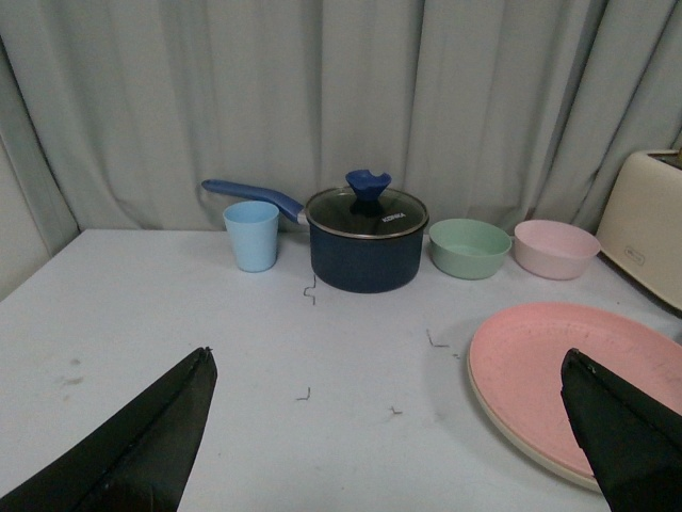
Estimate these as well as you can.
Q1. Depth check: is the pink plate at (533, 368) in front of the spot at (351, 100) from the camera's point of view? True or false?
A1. True

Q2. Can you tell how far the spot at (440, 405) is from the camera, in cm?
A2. Somewhere near 41.0 cm.

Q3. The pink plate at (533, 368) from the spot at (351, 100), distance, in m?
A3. I get 0.400 m.

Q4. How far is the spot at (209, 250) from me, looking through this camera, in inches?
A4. Maybe 26.3 in.

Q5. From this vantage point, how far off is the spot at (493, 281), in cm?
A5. Its depth is about 60.6 cm.

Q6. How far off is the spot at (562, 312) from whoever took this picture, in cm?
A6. I'd estimate 48.8 cm.

